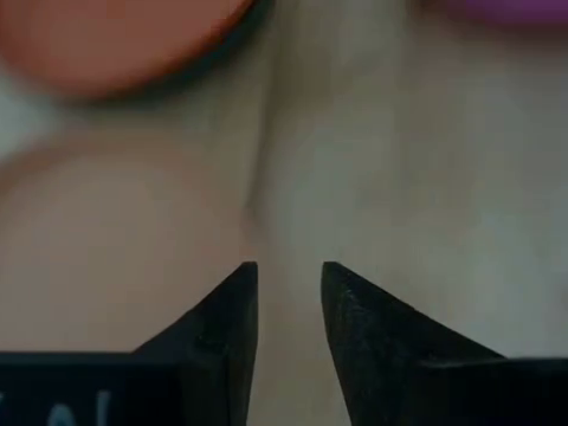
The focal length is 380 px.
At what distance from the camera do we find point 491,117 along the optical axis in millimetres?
243

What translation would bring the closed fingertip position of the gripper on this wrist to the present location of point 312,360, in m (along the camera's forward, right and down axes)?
(0.100, 0.012, 0.060)

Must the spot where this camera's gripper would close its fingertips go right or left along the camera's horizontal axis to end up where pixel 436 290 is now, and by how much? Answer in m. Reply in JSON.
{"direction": "right", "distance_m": 0.080}

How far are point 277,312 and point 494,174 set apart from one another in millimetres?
151

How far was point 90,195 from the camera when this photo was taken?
0.796ft

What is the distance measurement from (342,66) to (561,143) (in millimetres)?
140

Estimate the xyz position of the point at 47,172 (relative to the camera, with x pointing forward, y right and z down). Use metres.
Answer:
(0.251, -0.162, -0.028)

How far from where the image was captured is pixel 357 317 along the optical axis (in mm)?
78

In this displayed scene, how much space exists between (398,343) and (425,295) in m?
0.165

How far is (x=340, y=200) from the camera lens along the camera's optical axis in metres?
0.236

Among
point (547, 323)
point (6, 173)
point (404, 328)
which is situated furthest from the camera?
point (6, 173)

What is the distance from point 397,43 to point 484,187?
0.375 ft

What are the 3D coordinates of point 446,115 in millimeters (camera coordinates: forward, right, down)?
(247, 102, -61)

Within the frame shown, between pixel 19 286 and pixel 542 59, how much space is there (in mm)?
362

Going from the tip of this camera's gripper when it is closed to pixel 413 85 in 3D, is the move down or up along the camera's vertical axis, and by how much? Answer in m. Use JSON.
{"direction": "up", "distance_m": 0.103}

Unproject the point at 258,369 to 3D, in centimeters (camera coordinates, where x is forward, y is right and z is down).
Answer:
(21.0, -1.4, 8.7)

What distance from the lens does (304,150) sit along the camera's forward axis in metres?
0.248

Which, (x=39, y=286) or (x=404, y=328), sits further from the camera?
(x=39, y=286)

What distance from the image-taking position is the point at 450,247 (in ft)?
0.728

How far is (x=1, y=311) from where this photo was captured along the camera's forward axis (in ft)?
0.762

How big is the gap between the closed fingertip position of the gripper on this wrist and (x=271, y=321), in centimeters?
11.6

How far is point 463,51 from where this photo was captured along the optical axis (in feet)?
0.852

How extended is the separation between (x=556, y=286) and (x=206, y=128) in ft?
0.733

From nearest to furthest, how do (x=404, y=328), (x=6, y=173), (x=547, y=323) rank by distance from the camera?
(x=404, y=328), (x=547, y=323), (x=6, y=173)

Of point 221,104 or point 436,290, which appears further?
point 221,104

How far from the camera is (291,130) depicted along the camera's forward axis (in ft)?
0.831
